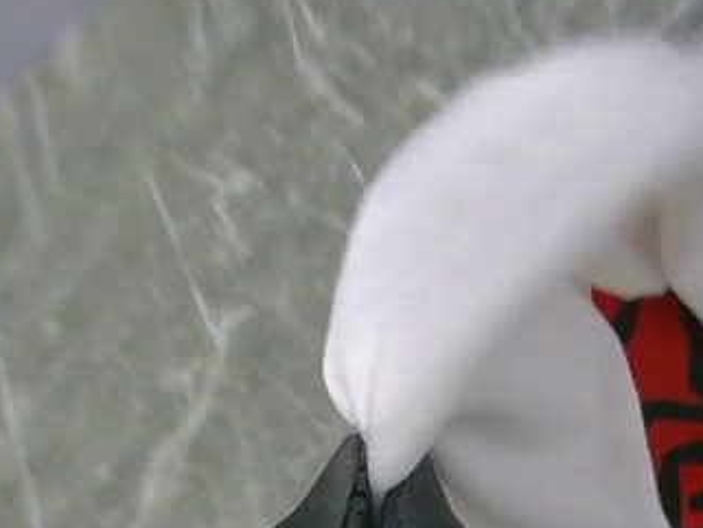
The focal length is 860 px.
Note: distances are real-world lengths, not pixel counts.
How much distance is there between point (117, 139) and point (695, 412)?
1.033 feet

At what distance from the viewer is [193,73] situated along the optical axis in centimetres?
44.3

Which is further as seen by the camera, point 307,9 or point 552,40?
point 307,9

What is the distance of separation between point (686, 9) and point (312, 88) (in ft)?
0.553

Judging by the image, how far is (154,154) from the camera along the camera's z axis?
439mm

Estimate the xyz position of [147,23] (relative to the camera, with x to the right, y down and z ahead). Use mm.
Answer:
(-103, -121, 461)

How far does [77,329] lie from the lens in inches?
16.92

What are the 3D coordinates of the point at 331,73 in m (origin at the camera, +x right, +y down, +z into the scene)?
(-0.008, -0.088, 0.414)

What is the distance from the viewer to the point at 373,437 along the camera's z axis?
0.445 ft

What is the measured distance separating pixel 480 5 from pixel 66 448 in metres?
0.281

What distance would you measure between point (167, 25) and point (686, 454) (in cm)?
33.3

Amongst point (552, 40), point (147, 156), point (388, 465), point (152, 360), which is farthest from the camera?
point (147, 156)

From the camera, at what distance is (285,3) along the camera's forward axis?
1.422ft

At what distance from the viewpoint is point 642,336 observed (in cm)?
25.5

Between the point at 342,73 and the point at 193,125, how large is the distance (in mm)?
79

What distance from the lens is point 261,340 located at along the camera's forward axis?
0.392 meters

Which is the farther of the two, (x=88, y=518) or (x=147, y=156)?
(x=147, y=156)

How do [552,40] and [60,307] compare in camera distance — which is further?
[60,307]

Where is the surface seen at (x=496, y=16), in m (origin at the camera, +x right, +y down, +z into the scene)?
(0.065, -0.109, 0.391)

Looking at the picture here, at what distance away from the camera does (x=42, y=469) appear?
417mm

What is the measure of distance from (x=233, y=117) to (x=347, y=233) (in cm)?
8.7

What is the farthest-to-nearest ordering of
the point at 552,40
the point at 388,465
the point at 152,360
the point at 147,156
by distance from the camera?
the point at 147,156
the point at 152,360
the point at 552,40
the point at 388,465

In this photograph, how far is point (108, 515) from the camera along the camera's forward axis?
39.8 centimetres
